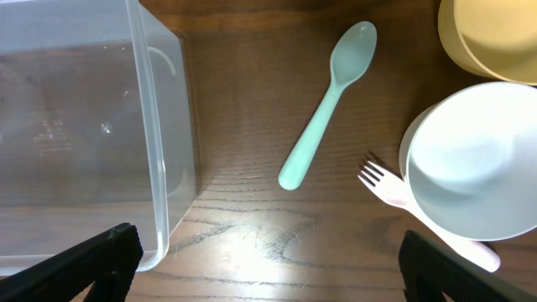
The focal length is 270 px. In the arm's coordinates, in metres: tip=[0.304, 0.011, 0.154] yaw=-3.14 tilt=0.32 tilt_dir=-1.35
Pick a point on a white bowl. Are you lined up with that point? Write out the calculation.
White bowl: at (468, 150)
Where the gripper would land: (279, 166)
Offset right in the image ≈ 0.170 m
Offset up in the image ≈ 0.018 m
Image right, in the arm's axes = (cos(yaw), sin(yaw)) = (cos(-3.14), sin(-3.14)) = (-1.000, -0.002)
Image up, in the arm's axes = (-sin(yaw), cos(yaw)) = (0.002, -1.000)
Move = offset right × image right + offset up × image up = 0.170 × (-1.000, -0.002) + 0.018 × (0.002, -1.000) = (-0.170, -0.018) m
New position = tip + move = (0.304, 0.011) + (-0.170, -0.018) = (0.134, -0.007) m
Distance to move = √((-0.170)² + (-0.018)²) = 0.171 m
Lined up (within 0.02 m)? 0.171 ≥ 0.02, so no
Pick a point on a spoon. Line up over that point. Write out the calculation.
Spoon: at (353, 51)
Where the gripper would land: (279, 166)
Offset right in the image ≈ 0.062 m
Offset up in the image ≈ 0.103 m
Image right, in the arm's axes = (cos(yaw), sin(yaw)) = (cos(-3.14), sin(-3.14)) = (-1.000, -0.002)
Image up, in the arm's axes = (-sin(yaw), cos(yaw)) = (0.002, -1.000)
Move = offset right × image right + offset up × image up = 0.062 × (-1.000, -0.002) + 0.103 × (0.002, -1.000) = (-0.062, -0.103) m
New position = tip + move = (0.304, 0.011) + (-0.062, -0.103) = (0.242, -0.092) m
Distance to move = √((-0.062)² + (-0.103)²) = 0.120 m
Lined up already (within 0.02 m)? 0.120 ≥ 0.02, so no
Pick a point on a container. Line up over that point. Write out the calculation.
Container: at (97, 173)
Where the gripper would land: (279, 166)
Offset right in the image ≈ -0.185 m
Offset up in the image ≈ -0.013 m
Image right, in the arm's axes = (cos(yaw), sin(yaw)) = (cos(-3.14), sin(-3.14)) = (-1.000, -0.002)
Image up, in the arm's axes = (-sin(yaw), cos(yaw)) = (0.002, -1.000)
Move = offset right × image right + offset up × image up = -0.185 × (-1.000, -0.002) + (-0.013) × (0.002, -1.000) = (0.185, 0.013) m
New position = tip + move = (0.304, 0.011) + (0.185, 0.013) = (0.489, 0.024) m
Distance to move = √(0.185² + 0.013²) = 0.185 m
Lined up already (within 0.02 m)? 0.185 ≥ 0.02, so no
